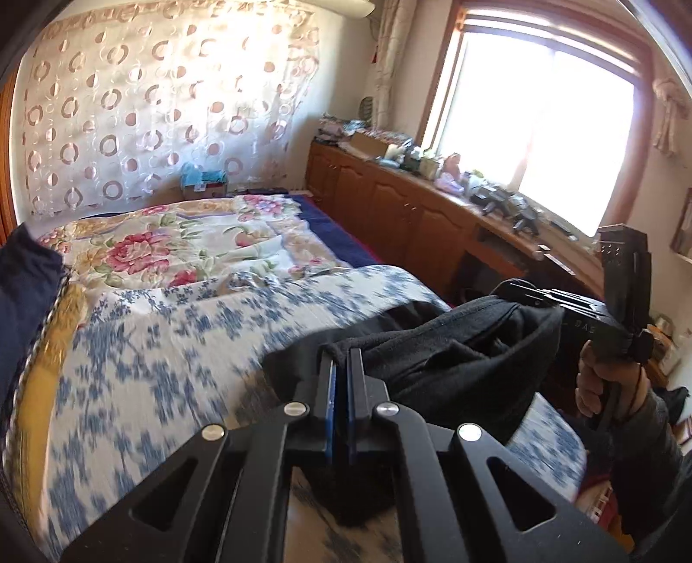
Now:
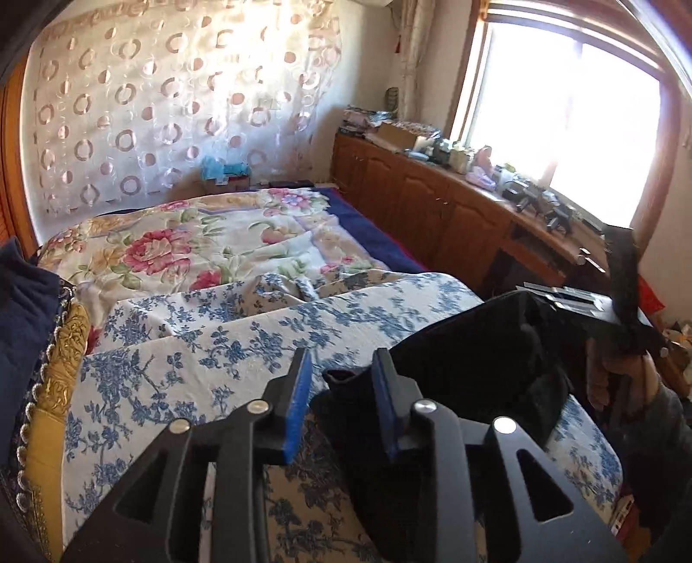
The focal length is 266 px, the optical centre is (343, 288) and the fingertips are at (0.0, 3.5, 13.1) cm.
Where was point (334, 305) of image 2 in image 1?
[288, 289]
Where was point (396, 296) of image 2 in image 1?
[345, 283]
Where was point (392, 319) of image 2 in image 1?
[339, 301]
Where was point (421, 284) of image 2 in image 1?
[369, 274]
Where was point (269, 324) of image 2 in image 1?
[232, 302]
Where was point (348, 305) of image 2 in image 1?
[301, 289]
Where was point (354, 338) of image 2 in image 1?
[303, 315]
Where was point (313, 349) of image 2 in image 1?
[268, 323]
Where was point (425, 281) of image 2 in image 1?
[374, 272]
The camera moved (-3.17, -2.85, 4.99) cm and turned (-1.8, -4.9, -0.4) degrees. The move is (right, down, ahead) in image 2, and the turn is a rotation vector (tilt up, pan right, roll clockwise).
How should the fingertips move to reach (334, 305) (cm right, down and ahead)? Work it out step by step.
Same point in image 1: (288, 289)
Lens distortion: small
With the camera's turn undone = (288, 289) rotated by (1.8, 4.9, 0.4) degrees = (311, 280)
Disparity in y = 280 - 305 = -25 px
Pixels from centre = 280 - 288 = -8 px
Depth = (focal length · move down - pixels from centre · move ahead) / disparity = (266 · (-2.85) - (-8) · 4.99) / (-25) = (-758.1 - (-39.92)) / (-25) = -718.18 / (-25) = 28.7 cm
Right of the camera = (x - centre x) · depth / focal length = (334 - 343) · 28.7 / 266 = -1.0 cm
Down from the camera = (y - centre y) · depth / focal length = (305 - 288) · 28.7 / 266 = 1.8 cm
From the fingertips = (right, down, depth) - fingertips = (-1.0, 1.8, 28.7) - (0.0, 3.5, 13.1) = (-1.0, -1.7, 15.6) cm
Between the fingers? no
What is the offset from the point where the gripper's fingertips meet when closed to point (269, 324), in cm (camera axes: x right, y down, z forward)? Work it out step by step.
Same point in image 1: (232, 302)
Lens distortion: small
With the camera's turn undone = (232, 302) rotated by (1.8, 4.9, 0.4) degrees = (258, 293)
Disparity in y = 293 - 324 = -31 px
Pixels from centre = 293 - 288 = 5 px
Depth = (focal length · move down - pixels from centre · move ahead) / disparity = (266 · (-2.85) - 5 · 4.99) / (-31) = (-758.1 - 24.95) / (-31) = -783.05 / (-31) = 25.3 cm
Right of the camera ≈ -7.3 cm
Down from the camera ≈ 3.5 cm
From the fingertips = (right, down, depth) - fingertips = (-7.3, 3.5, 25.3) - (0.0, 3.5, 13.1) = (-7.3, 0.0, 12.2) cm
Between the fingers? no
